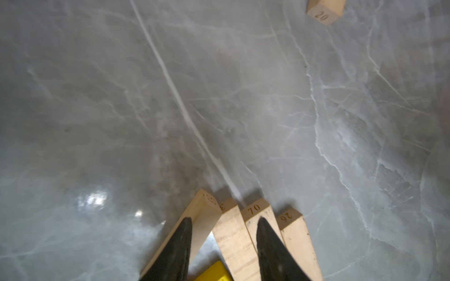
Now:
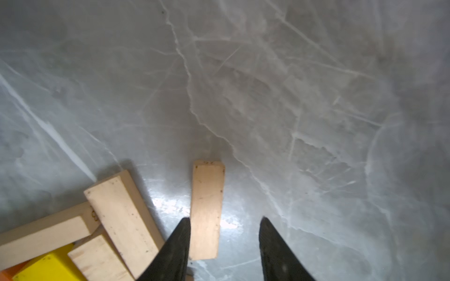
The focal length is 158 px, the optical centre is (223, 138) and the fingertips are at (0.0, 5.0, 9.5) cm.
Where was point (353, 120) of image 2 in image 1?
[415, 148]
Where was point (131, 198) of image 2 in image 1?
[277, 223]
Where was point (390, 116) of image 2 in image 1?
[436, 143]
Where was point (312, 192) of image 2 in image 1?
[386, 207]
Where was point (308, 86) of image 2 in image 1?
[389, 122]
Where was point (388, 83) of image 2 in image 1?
[436, 118]
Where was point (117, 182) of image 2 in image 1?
[269, 211]
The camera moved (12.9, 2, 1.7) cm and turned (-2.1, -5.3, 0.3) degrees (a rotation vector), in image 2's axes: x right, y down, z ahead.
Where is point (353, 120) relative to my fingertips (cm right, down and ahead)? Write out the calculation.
Same point in image 1: (415, 148)
Lens distortion: small
Without the rotation = (415, 148) rotated by (2.1, 5.3, -0.3) degrees = (456, 142)
Disparity in x = 456 - 353 = 103 px
Pixels from centre = 456 - 223 = 233 px
Depth = (focal length * move right - pixels from centre * move ahead) / disparity = (158 * 12.9 - 233 * 1.7) / 103 = (2038.2 - 396.1) / 103 = 1642.1 / 103 = 15.9 cm
Right of the camera = (x - centre x) * depth / focal length = (353 - 223) * 15.9 / 158 = 13.1 cm
Down from the camera = (y - centre y) * depth / focal length = (120 - 138) * 15.9 / 158 = -1.8 cm
From the fingertips = (right, down, depth) - fingertips = (13.1, -1.8, 15.9) - (0.0, 5.0, 9.5) = (13.1, -6.8, 6.4) cm
Would closing now pinch that exact spot? no
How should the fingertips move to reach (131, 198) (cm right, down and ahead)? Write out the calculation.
Same point in image 1: (277, 223)
Lens distortion: small
Without the rotation = (277, 223) rotated by (2.1, 5.3, -0.3) degrees = (293, 218)
Disparity in x = 293 - 131 = 162 px
Pixels from centre = 293 - 223 = 70 px
Depth = (focal length * move right - pixels from centre * move ahead) / disparity = (158 * 12.9 - 70 * 1.7) / 162 = (2038.2 - 119) / 162 = 1919.2 / 162 = 11.8 cm
Right of the camera: about -6.8 cm
Down from the camera: about 4.2 cm
From the fingertips = (right, down, depth) - fingertips = (-6.8, 4.2, 11.8) - (0.0, 5.0, 9.5) = (-6.8, -0.8, 2.3) cm
Would closing now pinch that exact spot? no
